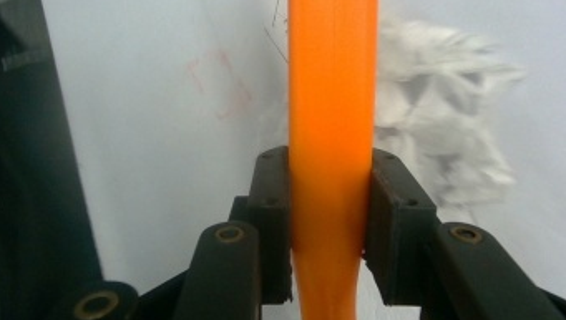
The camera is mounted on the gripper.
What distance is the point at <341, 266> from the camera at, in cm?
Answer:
It's 9.3 cm away.
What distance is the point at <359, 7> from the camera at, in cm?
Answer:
It's 8.0 cm away.
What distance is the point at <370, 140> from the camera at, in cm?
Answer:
It's 9.0 cm away.
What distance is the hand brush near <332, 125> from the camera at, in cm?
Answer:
It's 8.6 cm away.
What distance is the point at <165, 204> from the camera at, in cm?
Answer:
It's 20.9 cm away.
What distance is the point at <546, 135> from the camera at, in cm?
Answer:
It's 19.2 cm away.
